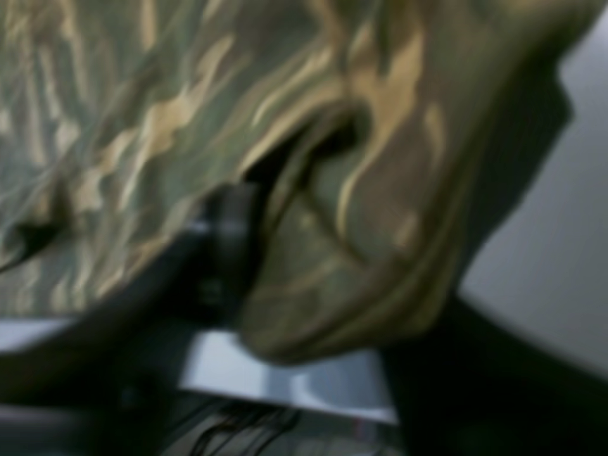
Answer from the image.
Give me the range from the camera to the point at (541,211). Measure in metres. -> 0.103 m
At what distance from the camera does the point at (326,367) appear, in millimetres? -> 140 mm
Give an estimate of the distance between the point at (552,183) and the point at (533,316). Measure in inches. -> 1.5 in
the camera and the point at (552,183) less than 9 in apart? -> yes
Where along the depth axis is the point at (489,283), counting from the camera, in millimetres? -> 105 mm
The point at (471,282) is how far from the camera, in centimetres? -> 10.5 cm
